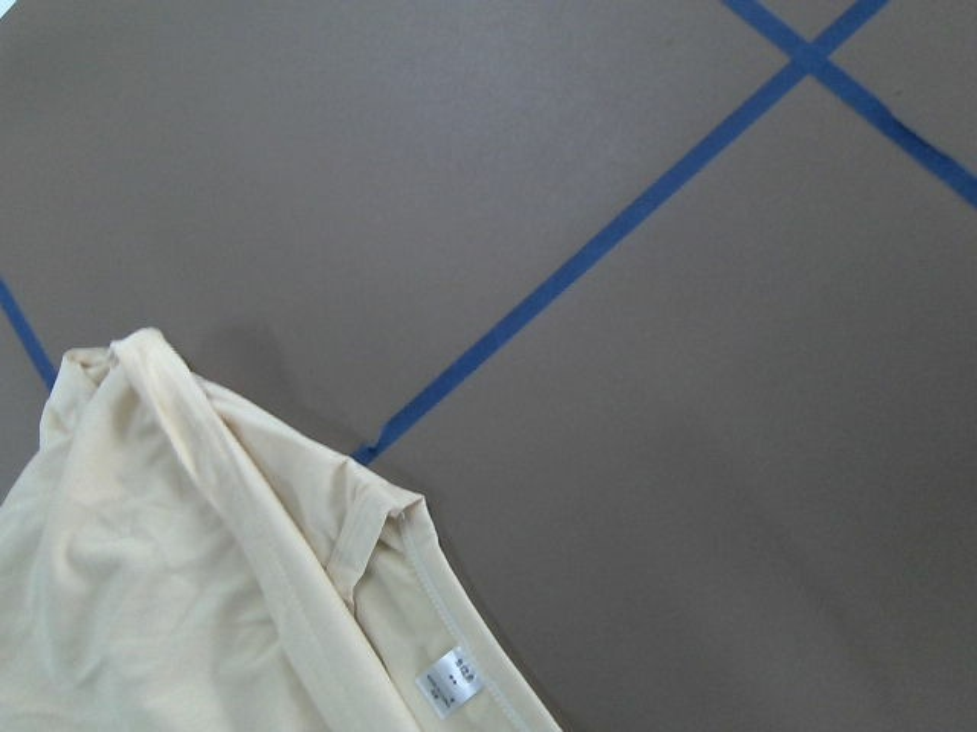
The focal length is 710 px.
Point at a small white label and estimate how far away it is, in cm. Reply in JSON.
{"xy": [449, 682], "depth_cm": 30.7}
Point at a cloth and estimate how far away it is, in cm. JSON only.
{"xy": [211, 572], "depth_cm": 34.5}
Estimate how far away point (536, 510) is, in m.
0.310
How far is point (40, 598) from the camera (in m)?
0.367
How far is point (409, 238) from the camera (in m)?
0.349
